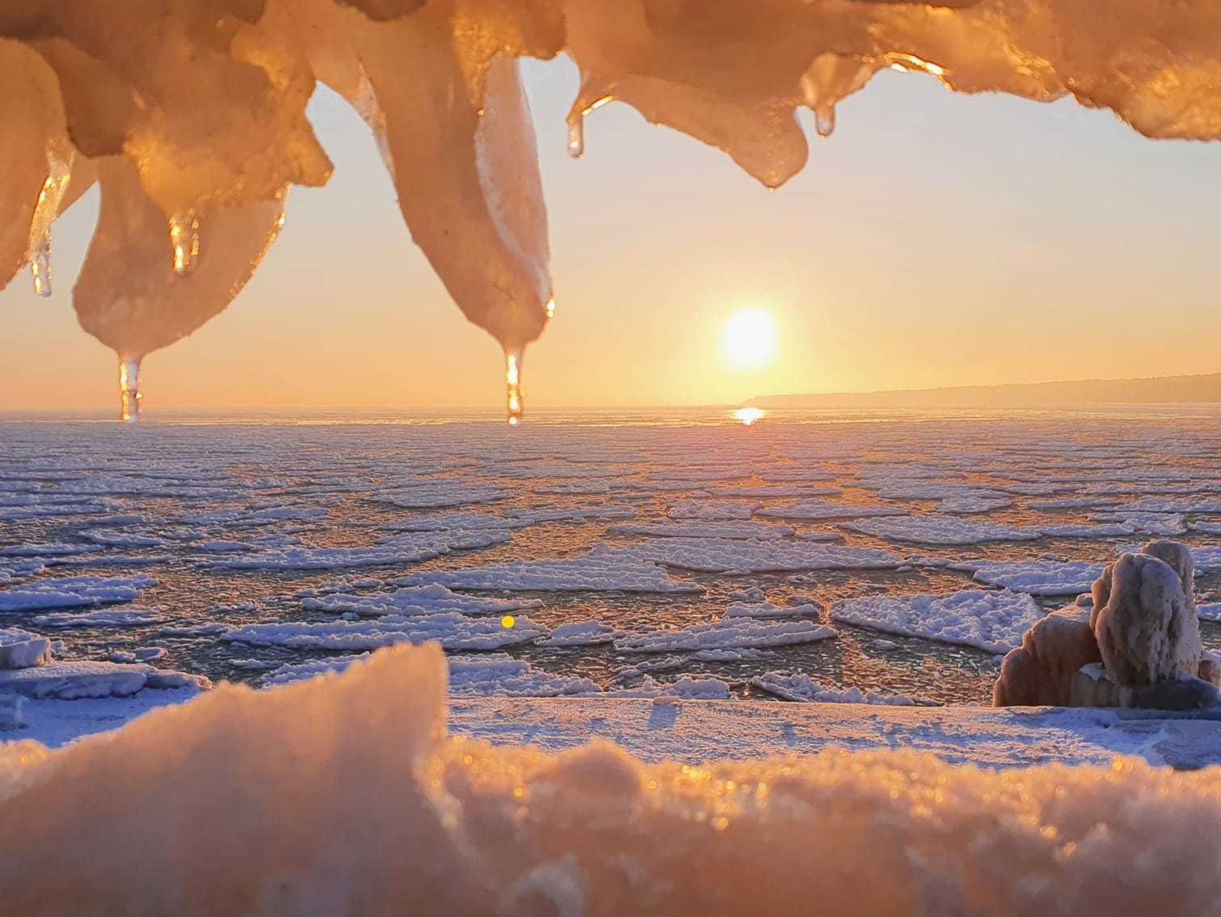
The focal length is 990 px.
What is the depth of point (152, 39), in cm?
305.8
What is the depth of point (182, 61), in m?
3.126
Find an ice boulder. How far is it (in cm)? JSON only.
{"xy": [1146, 620], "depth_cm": 388.8}
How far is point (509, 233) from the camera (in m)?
3.310
